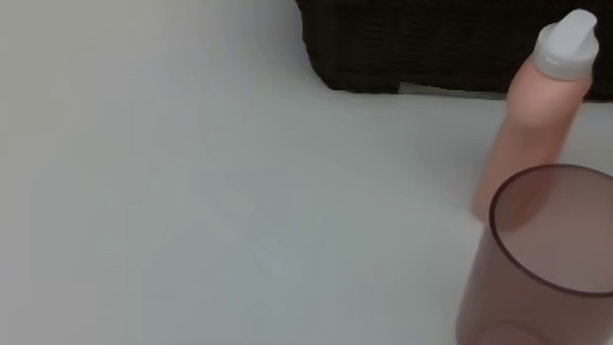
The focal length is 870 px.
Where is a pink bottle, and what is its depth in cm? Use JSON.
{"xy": [536, 110], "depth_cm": 40.9}
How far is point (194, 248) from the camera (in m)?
0.454
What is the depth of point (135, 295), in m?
0.435
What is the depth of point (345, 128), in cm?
51.1
